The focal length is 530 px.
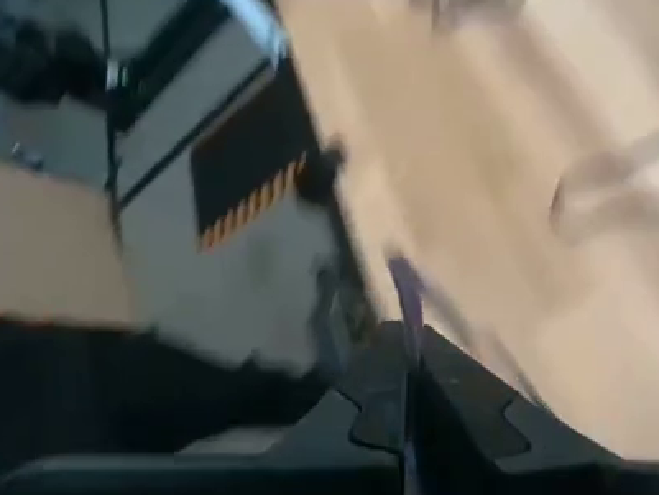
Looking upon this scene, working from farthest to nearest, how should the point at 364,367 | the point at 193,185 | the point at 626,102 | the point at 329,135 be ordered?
the point at 193,185 → the point at 329,135 → the point at 626,102 → the point at 364,367

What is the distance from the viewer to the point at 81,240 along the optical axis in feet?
7.465

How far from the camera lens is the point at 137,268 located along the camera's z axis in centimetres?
223.8

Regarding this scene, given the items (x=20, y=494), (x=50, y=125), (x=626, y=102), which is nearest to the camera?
(x=20, y=494)

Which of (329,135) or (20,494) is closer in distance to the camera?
(20,494)

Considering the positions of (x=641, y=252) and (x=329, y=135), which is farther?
(x=329, y=135)

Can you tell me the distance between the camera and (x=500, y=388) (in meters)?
0.074

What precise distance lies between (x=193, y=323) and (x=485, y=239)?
1.689m

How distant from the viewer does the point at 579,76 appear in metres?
0.322

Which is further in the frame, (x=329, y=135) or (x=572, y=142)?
(x=329, y=135)

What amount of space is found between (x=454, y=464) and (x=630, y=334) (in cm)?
24.3

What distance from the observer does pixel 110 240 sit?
238.8 centimetres

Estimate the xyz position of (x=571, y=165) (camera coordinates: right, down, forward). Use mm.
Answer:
(146, -49, 312)

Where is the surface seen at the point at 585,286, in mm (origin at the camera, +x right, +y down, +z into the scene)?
(144, 22, 290)

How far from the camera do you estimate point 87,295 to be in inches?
82.42

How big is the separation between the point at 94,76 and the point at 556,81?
0.546m

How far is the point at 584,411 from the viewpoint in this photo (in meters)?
0.275

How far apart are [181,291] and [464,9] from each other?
1.756m

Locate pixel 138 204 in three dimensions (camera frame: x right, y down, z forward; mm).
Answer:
(-822, -184, 2358)

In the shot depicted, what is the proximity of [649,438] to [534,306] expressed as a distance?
0.291ft

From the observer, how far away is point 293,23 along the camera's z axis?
1.749 feet

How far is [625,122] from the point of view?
11.68 inches
